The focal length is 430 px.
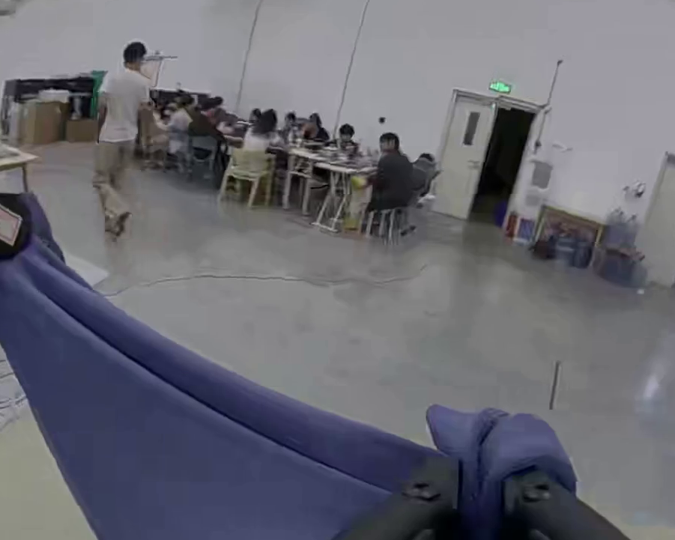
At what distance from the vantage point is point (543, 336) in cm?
321.1

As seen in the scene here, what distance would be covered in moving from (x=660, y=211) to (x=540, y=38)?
11.152ft

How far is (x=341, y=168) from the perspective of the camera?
15.729ft

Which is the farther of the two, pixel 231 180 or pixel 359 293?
pixel 231 180

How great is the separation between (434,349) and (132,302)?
82.80 inches

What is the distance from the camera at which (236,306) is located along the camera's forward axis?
2.994 m

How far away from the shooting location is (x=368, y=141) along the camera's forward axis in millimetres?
7319

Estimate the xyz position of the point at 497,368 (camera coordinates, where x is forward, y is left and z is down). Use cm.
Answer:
(265.2, -104.6, 66.9)

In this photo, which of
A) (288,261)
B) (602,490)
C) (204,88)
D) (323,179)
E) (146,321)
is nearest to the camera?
(602,490)

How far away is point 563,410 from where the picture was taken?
2.240 m

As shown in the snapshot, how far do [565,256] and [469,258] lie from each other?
178.5 centimetres

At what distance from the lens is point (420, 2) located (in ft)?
20.654

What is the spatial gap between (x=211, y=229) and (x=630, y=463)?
13.888 ft

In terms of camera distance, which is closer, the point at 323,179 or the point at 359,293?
the point at 359,293

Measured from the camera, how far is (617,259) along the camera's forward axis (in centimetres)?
501.7

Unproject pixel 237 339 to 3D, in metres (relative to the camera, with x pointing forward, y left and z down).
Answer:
(2.589, 0.622, 0.410)

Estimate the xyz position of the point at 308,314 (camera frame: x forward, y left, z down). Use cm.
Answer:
(305.1, 21.4, 31.3)

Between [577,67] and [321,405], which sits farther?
[577,67]

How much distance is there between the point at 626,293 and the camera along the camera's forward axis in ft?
15.689

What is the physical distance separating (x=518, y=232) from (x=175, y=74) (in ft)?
27.342

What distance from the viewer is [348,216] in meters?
5.173

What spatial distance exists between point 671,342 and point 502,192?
4066 mm

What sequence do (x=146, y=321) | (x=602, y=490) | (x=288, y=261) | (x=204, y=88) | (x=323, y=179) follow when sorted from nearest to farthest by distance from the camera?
1. (x=602, y=490)
2. (x=146, y=321)
3. (x=288, y=261)
4. (x=323, y=179)
5. (x=204, y=88)
